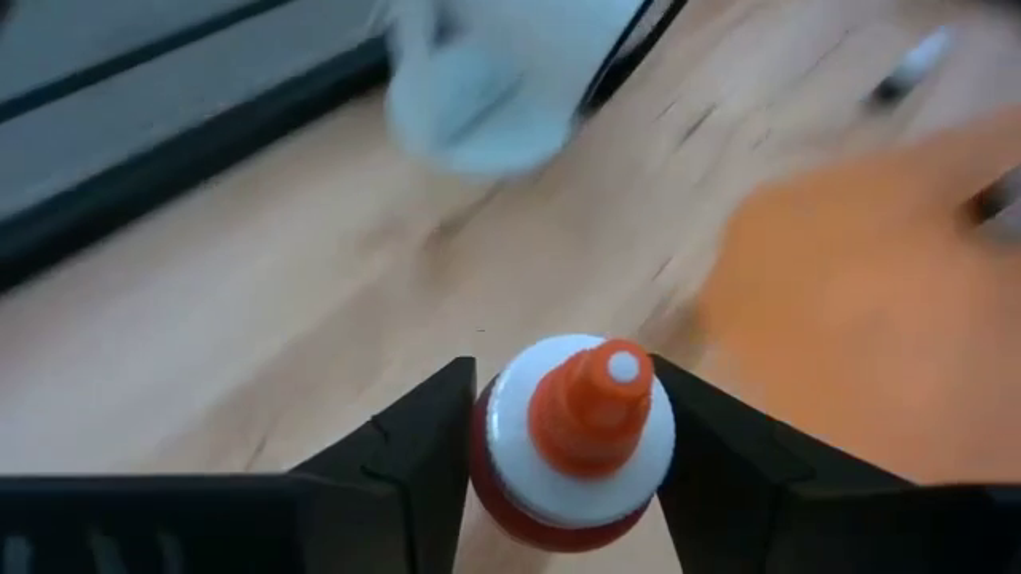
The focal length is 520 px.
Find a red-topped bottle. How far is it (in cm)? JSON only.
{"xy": [570, 439], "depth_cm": 7.2}
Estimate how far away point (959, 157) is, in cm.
33.0
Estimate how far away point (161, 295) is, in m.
0.21
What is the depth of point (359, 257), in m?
0.24
